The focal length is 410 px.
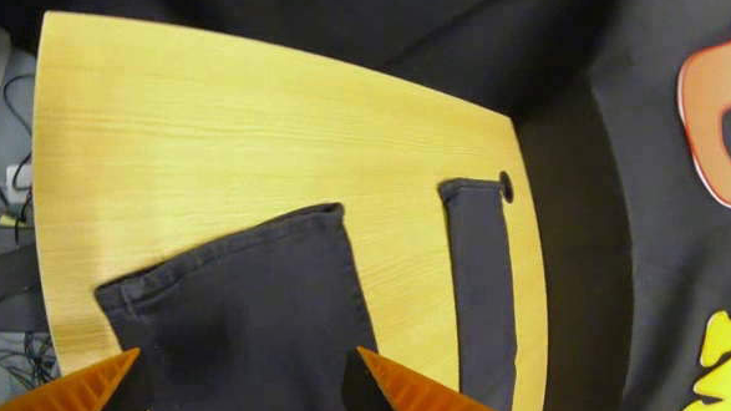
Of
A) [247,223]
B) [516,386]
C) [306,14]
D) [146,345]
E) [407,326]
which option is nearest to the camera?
[146,345]

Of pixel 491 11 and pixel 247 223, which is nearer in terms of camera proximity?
pixel 247 223

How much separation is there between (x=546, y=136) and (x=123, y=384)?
0.715 meters

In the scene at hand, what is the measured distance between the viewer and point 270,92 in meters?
0.293

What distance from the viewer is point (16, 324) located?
34.3cm

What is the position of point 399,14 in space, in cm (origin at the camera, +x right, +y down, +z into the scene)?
(8.6, -41.4, 69.4)

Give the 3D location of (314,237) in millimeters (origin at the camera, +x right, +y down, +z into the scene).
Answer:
(-35, 25, 278)

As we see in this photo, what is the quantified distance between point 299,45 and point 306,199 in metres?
0.623

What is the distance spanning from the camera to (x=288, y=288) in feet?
0.831

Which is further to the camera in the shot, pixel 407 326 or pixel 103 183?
pixel 407 326

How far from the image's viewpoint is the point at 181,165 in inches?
8.78

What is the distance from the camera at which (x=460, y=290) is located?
0.428 metres

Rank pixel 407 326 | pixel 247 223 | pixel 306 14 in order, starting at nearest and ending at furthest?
pixel 247 223, pixel 407 326, pixel 306 14

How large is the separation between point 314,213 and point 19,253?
0.402m

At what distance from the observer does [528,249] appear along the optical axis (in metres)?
0.638

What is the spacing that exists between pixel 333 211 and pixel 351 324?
3.87 inches

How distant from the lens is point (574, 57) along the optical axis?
1.869 feet

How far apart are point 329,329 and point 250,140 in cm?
16.3

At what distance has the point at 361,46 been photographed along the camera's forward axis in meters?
0.770

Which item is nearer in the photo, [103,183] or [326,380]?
[103,183]

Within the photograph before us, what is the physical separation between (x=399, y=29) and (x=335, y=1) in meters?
0.138

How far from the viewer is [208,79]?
251 millimetres

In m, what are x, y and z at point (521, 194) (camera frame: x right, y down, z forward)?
(0.273, -0.019, 0.658)
